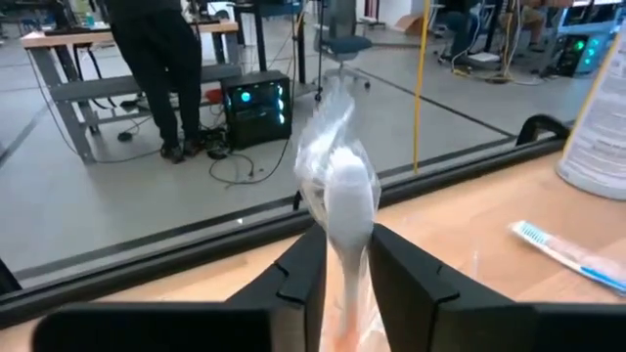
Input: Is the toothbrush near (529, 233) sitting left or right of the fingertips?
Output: right
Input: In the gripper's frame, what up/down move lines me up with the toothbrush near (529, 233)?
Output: 0.114 m down
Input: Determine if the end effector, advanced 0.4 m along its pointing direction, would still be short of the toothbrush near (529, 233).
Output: no
